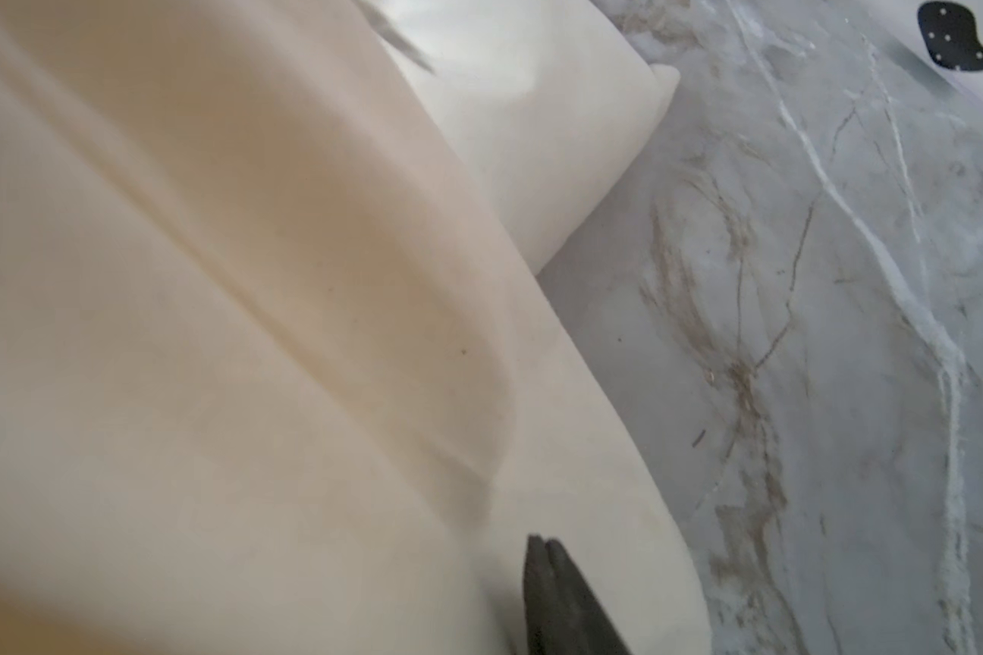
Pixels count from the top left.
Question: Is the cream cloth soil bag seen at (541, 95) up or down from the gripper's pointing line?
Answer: Go up.

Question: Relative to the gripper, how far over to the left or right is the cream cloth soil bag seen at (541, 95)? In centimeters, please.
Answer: Maybe 2.8 cm to the right.

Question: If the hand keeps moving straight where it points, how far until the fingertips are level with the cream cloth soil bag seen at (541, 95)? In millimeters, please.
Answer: About 127 mm.

